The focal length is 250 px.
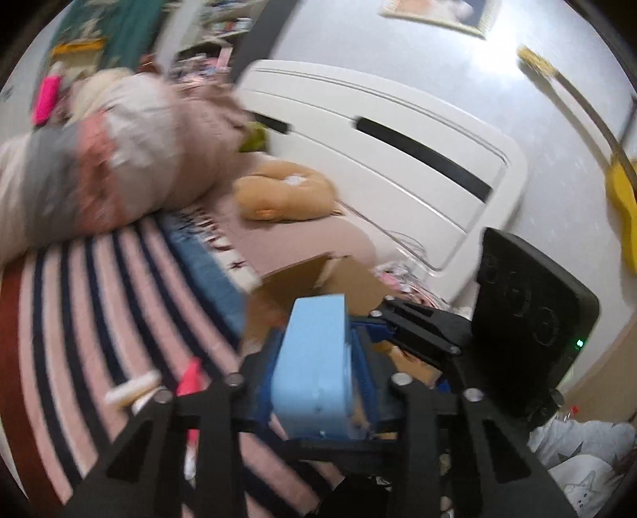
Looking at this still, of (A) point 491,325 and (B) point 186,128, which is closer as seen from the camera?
(A) point 491,325

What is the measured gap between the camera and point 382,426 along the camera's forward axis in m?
0.066

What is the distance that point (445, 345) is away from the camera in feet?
0.448

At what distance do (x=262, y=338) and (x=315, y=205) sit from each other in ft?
1.490

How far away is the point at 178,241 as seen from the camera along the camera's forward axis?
510mm

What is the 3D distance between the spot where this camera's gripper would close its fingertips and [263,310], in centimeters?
11.1

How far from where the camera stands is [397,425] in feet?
0.215

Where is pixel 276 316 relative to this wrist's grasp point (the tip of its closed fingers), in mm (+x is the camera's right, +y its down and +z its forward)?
(-38, 8, 87)

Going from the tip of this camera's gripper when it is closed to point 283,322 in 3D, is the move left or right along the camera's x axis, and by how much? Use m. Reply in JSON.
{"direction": "left", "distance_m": 0.031}

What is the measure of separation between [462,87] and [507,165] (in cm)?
38.0

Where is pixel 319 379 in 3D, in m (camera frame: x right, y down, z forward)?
(0.001, 0.042, 0.087)

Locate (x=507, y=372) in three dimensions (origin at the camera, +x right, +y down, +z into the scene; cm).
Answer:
(9.7, 5.3, 8.9)

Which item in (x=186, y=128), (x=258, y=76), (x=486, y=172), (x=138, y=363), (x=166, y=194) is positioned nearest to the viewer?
(x=138, y=363)

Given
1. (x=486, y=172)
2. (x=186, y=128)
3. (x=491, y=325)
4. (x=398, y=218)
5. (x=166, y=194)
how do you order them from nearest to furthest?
(x=491, y=325)
(x=186, y=128)
(x=166, y=194)
(x=486, y=172)
(x=398, y=218)

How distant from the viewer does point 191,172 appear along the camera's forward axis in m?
0.510

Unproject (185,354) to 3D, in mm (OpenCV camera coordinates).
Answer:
(-200, 128, 314)

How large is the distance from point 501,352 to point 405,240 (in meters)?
0.678

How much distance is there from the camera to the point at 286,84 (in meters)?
0.906

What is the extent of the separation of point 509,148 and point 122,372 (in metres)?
1.019

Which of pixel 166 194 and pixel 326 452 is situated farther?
pixel 166 194

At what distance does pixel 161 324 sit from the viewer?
33.2 cm

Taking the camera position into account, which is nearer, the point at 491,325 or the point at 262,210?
the point at 491,325

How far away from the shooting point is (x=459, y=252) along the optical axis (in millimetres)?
644

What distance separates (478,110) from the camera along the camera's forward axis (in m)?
0.589

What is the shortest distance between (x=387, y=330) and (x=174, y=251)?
19.57 inches

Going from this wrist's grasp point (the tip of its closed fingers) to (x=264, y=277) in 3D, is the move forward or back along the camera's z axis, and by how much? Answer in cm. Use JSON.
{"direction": "forward", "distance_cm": 12.8}

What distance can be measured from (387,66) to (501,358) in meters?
1.129
